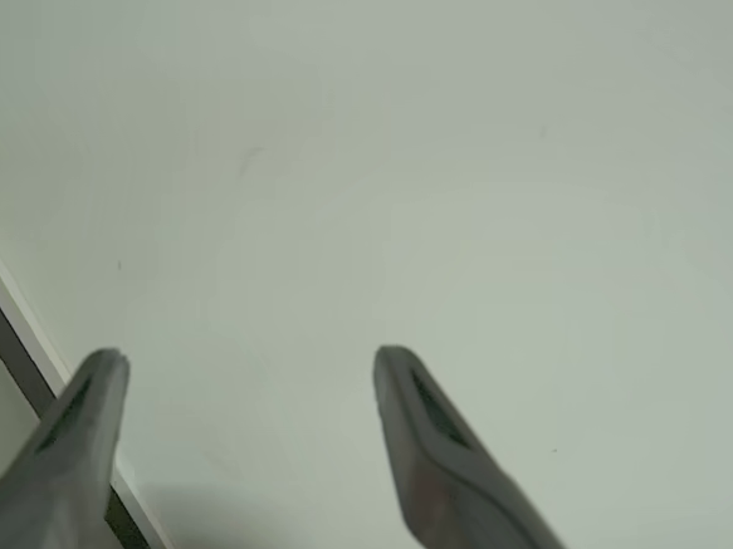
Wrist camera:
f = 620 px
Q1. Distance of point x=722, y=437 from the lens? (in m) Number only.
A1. 0.72

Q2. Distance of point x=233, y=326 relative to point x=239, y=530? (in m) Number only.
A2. 0.33

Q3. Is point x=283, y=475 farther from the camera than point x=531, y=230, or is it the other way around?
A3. point x=283, y=475

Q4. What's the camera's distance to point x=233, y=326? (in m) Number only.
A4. 0.64

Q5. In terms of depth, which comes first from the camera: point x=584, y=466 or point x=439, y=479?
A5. point x=439, y=479

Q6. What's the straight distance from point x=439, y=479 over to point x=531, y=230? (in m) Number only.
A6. 0.54

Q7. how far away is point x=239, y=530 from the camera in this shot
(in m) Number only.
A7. 0.80

